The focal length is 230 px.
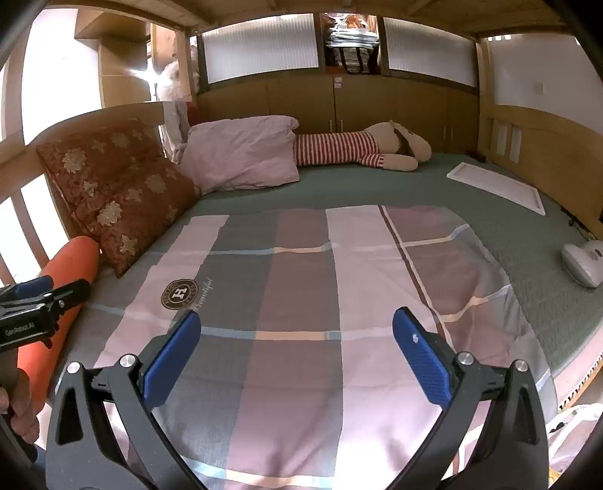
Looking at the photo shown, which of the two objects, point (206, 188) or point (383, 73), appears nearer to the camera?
point (206, 188)

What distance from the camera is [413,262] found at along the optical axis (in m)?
0.410

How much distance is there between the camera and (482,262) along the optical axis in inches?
14.36

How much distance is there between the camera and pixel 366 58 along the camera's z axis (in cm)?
108.7

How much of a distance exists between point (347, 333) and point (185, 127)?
122.7 cm

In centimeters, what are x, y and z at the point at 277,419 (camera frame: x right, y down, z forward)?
(-2.4, 19.6, 20.8)

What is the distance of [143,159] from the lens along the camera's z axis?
0.576m

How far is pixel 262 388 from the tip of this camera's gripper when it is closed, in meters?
0.185

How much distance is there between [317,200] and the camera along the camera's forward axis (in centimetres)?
68.4

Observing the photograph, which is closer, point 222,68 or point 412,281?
point 412,281

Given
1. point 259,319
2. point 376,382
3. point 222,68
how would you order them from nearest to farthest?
point 376,382
point 259,319
point 222,68

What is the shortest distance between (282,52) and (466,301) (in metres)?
1.485

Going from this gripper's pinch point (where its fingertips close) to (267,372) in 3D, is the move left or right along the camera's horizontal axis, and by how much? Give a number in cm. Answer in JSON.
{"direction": "left", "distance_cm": 4.0}

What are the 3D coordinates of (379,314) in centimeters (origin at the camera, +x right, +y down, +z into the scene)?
(12.2, 10.3, 32.3)

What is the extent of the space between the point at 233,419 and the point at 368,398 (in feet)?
0.523

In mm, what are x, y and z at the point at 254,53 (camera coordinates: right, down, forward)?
(-264, -1163, 1031)

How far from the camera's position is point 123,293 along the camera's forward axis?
15.49 inches

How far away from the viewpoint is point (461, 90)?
98.8 centimetres

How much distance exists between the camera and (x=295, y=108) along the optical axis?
1.165 metres

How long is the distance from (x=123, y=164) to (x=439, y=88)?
5.448 ft

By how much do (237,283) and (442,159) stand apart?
4.110 feet

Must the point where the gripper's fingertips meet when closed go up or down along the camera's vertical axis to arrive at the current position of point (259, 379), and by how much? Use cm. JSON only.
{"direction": "down", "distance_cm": 13.2}

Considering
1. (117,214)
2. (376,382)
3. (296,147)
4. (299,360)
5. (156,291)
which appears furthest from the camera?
(296,147)

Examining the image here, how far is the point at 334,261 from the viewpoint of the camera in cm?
43.9

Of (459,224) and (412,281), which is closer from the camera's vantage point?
(412,281)

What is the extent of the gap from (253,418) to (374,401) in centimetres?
14.0

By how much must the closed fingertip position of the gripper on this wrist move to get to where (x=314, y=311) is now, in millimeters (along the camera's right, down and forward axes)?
(24, 64, 215)
